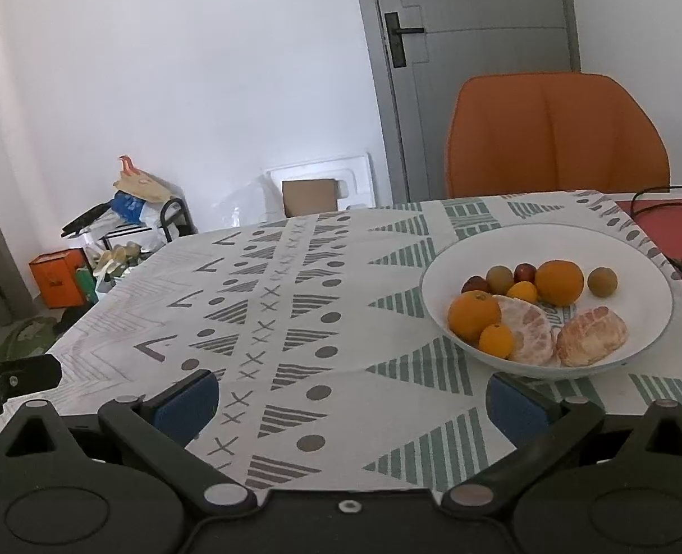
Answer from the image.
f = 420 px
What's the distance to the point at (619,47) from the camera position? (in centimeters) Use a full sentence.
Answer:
From the lens, the point at (619,47) is about 104 centimeters away.
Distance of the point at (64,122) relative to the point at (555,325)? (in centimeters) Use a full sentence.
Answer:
The 3D distance between the point at (555,325) and the point at (64,122) comes to 247 centimeters.
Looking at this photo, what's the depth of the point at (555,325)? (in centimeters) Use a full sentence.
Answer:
The point at (555,325) sits 30 centimeters from the camera.
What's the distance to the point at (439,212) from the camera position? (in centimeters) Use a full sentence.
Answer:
Relative to the camera, the point at (439,212) sits at a depth of 55 centimeters.
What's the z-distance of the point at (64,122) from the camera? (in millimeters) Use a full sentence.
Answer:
The point at (64,122) appears at a camera distance of 1845 millimeters.
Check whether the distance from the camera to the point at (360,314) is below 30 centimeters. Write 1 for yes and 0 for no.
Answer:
0
